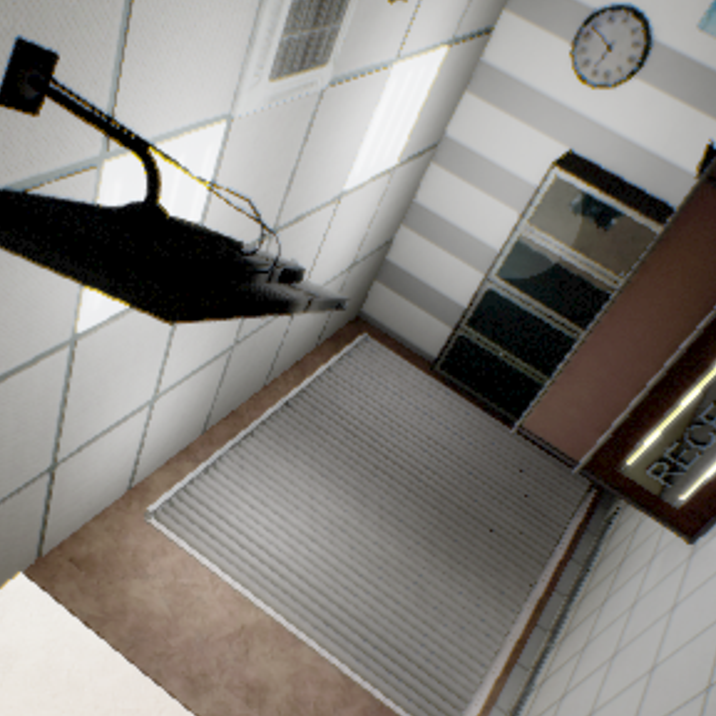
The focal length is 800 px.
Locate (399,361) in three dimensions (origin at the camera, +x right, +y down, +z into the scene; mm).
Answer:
(381, 112, 8665)

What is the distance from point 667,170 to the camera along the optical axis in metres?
7.50

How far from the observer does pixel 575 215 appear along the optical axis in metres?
7.36

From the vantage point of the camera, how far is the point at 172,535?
5.81 m

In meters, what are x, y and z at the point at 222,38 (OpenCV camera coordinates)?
(-0.66, -1.42, 3.96)

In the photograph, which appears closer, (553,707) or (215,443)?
(553,707)

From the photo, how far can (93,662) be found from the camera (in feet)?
15.6

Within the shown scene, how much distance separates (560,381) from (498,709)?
2630 millimetres

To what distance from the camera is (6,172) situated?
10.1ft

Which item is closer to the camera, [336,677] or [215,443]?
[336,677]

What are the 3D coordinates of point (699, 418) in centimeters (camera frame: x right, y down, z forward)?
(175, 37, 452)

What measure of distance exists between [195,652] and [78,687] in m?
0.86

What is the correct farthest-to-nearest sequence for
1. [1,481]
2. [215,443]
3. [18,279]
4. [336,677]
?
[215,443]
[336,677]
[1,481]
[18,279]

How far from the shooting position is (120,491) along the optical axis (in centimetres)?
585

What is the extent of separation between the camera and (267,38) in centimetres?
424

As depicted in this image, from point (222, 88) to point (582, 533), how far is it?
5462mm

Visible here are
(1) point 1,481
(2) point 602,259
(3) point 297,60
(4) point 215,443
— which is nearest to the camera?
(1) point 1,481

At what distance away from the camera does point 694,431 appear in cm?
455

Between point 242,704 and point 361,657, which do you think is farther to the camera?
point 361,657

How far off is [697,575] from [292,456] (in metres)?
3.44

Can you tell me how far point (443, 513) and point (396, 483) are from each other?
491 millimetres

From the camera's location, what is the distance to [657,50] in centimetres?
725

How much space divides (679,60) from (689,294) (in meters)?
3.53
